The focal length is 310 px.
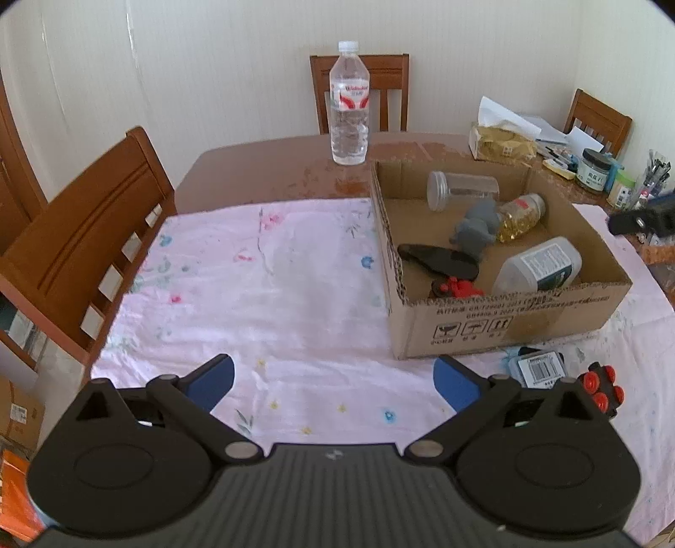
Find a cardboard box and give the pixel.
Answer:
(502,321)

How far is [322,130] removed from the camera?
1154 mm

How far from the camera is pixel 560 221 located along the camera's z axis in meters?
0.325

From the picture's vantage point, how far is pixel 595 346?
24.5cm

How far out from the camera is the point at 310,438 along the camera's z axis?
8.53 inches

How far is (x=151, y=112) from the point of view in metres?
1.056

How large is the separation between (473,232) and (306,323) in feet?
0.620

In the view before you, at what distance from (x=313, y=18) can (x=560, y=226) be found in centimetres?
113.7

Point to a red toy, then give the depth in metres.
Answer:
[460, 288], 0.262 metres

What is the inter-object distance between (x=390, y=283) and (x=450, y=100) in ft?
4.168

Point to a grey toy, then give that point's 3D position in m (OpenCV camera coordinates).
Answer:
(474, 230), at (0.142, -0.053, 0.292)

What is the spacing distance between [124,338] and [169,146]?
1.248m

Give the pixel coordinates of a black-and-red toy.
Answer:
(601, 390)

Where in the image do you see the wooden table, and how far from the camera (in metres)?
[262, 168], 0.536 metres

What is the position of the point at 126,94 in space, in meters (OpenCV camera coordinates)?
(-0.906, -0.828, 0.962)

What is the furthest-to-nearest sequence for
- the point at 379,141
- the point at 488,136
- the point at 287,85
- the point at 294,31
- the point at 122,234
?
the point at 287,85
the point at 294,31
the point at 379,141
the point at 488,136
the point at 122,234

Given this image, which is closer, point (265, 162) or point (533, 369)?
point (533, 369)

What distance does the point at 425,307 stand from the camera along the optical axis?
206 millimetres

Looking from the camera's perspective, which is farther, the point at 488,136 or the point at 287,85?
the point at 287,85

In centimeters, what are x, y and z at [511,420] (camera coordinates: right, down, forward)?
(5.8, 4.4, 8.3)

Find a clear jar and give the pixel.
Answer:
(462, 190)

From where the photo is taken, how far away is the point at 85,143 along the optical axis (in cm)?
107.7

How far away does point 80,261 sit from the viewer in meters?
0.344
